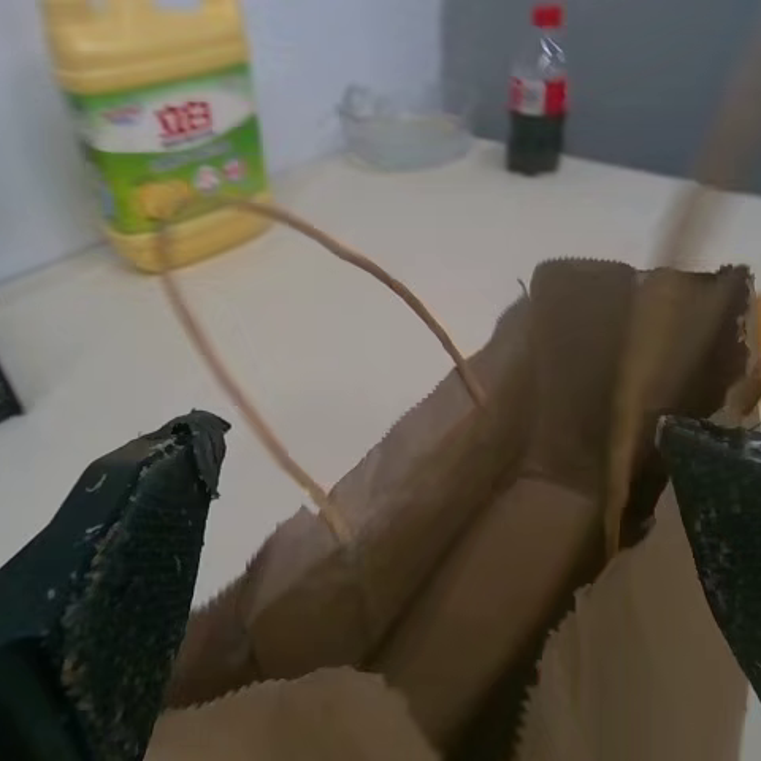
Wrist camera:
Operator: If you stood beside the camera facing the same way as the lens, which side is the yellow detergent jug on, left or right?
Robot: left
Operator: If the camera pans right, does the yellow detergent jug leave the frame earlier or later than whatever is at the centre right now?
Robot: earlier
